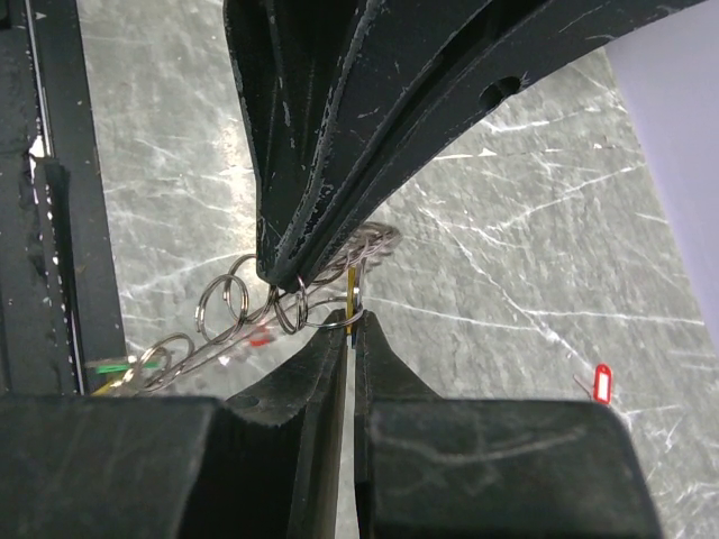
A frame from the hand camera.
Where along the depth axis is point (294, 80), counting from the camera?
10.3 cm
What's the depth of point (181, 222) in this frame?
39.3 cm
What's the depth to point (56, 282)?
34.8 cm
